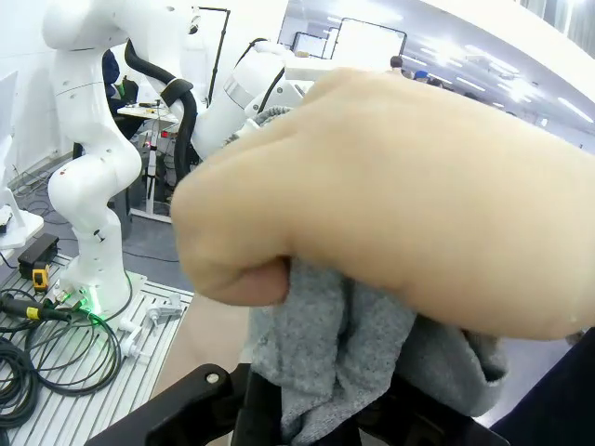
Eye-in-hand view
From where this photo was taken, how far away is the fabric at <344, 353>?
0.08 m
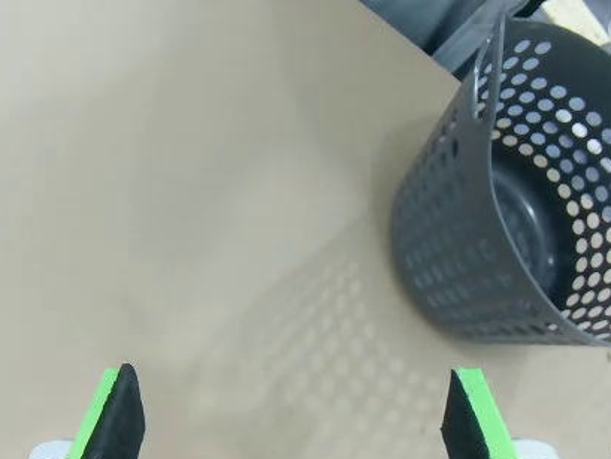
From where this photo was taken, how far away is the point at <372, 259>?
0.49 m
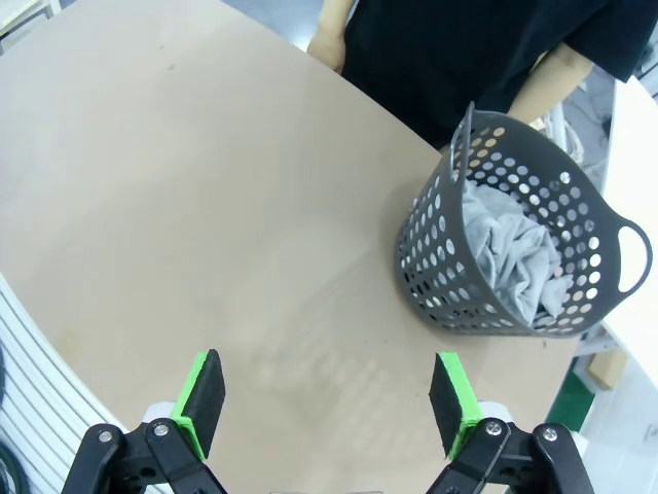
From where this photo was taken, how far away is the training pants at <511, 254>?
0.39 m
